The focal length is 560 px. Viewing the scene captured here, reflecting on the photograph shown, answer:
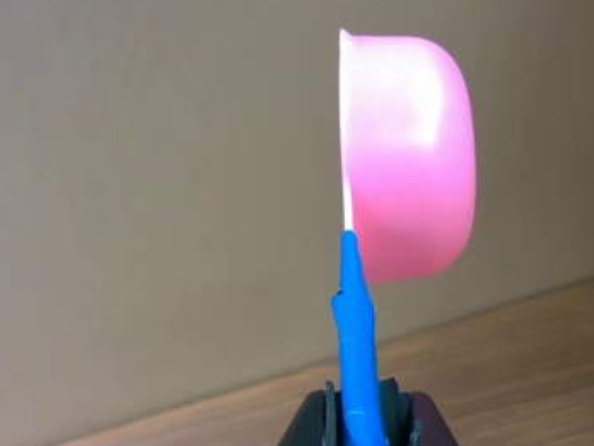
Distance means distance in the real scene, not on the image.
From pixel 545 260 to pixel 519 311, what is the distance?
0.065 meters

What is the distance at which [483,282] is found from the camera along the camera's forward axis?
23.72 inches

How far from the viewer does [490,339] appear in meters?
0.584

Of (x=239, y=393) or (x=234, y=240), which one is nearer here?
(x=234, y=240)

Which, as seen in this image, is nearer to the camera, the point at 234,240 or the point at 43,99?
the point at 43,99

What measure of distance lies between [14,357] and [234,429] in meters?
0.239

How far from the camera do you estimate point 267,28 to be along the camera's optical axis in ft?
1.480

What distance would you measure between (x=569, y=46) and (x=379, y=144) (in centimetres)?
43.3

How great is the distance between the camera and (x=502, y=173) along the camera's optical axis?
0.532m

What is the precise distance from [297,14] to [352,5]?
0.146ft

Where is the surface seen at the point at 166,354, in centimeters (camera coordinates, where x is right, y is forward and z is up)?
(-13.8, 62.8, -14.3)

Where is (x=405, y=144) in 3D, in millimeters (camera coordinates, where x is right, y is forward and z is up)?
(25, 124, 18)

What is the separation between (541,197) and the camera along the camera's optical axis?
0.548 m

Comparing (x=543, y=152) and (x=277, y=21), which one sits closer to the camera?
(x=277, y=21)

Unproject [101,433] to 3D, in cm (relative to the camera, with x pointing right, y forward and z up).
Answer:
(-22.1, 67.3, -24.1)

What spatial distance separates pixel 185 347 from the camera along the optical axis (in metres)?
0.623

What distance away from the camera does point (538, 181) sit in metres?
0.538

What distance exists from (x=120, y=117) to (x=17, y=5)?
10.5cm

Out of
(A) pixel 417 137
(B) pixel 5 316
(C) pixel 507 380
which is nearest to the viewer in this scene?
(A) pixel 417 137

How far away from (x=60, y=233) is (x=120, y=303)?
9.4cm

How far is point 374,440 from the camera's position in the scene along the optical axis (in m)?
0.074

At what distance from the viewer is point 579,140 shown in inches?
20.35

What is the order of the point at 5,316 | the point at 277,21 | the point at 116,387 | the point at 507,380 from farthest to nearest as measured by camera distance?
1. the point at 116,387
2. the point at 5,316
3. the point at 507,380
4. the point at 277,21
